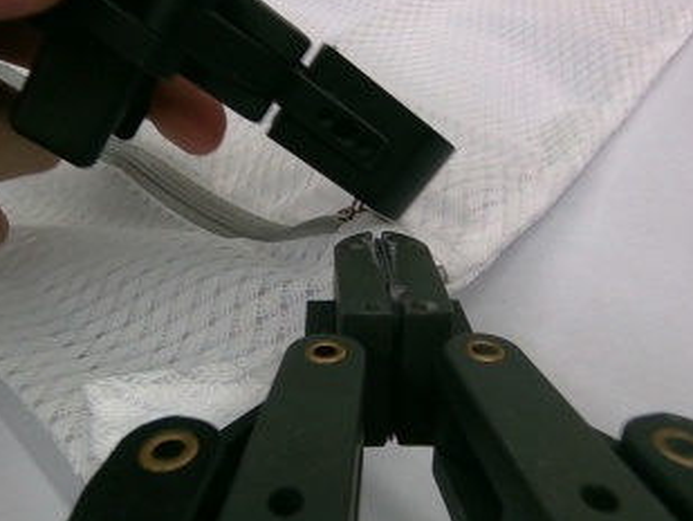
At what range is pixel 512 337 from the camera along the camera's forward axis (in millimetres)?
151

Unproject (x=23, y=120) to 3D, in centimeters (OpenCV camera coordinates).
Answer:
(-6.8, -3.0, 10.3)

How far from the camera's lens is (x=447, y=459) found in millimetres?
74

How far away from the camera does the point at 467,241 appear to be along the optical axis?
0.170 metres

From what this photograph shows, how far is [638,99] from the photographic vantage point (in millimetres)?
223

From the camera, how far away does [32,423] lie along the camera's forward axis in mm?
145

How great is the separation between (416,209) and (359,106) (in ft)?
0.277

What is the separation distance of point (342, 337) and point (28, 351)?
0.138m

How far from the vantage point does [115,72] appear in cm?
9.9

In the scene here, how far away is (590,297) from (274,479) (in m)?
0.139

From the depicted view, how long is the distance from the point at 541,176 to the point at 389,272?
0.420 ft

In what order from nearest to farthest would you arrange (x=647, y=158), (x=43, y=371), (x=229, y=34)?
(x=229, y=34) < (x=43, y=371) < (x=647, y=158)

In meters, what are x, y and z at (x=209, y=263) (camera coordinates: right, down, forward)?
(-0.048, 0.001, 0.171)

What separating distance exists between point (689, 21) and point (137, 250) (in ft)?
1.002

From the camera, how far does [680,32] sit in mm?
258

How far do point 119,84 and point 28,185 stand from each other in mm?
149

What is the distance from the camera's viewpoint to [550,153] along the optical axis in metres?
0.203

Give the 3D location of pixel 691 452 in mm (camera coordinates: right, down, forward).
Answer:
(41, 23, 57)

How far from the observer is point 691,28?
0.259 m

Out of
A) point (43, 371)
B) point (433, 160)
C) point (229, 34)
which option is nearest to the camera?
point (229, 34)

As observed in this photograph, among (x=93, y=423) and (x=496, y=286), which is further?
(x=496, y=286)

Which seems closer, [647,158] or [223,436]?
[223,436]

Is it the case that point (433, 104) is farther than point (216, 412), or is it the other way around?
point (433, 104)
